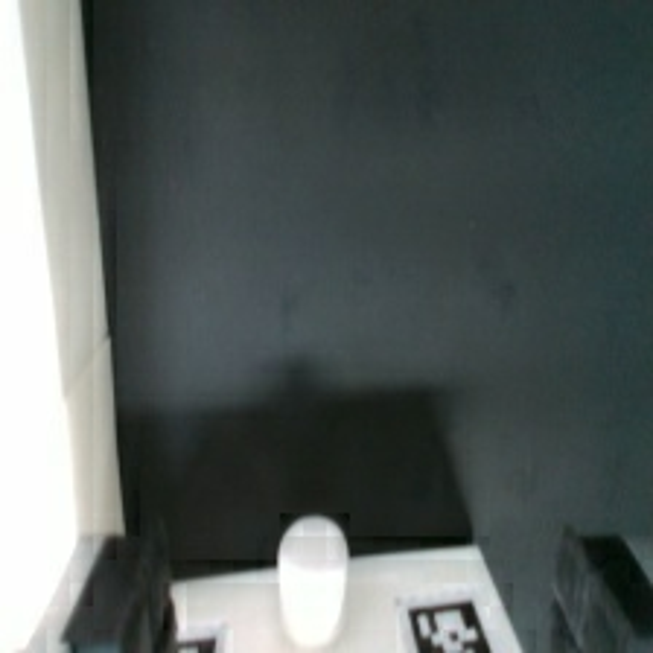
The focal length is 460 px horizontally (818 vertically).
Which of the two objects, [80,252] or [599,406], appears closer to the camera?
[80,252]

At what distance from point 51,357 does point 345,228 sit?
7.6cm

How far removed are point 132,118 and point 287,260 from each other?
4.6cm

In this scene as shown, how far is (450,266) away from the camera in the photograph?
13.9 cm

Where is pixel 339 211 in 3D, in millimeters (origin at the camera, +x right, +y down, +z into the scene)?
(2, -18, 133)

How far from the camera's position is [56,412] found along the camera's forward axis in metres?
0.11

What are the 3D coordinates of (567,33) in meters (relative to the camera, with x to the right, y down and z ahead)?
(0.067, -0.046, 0.131)

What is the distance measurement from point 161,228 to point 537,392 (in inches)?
4.68

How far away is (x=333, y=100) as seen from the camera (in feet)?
0.42

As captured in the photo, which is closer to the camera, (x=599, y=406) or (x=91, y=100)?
(x=91, y=100)

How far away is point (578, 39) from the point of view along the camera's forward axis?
132mm

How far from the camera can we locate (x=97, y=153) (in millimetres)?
124

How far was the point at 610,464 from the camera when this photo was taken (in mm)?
156

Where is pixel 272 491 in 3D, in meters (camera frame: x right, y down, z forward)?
(-0.019, 0.030, 0.146)

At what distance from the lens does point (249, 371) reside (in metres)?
0.14

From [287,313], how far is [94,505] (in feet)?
0.19

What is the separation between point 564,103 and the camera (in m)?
0.13

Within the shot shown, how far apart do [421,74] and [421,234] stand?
26 millimetres

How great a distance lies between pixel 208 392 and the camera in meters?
0.14

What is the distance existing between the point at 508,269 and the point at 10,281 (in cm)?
13.0
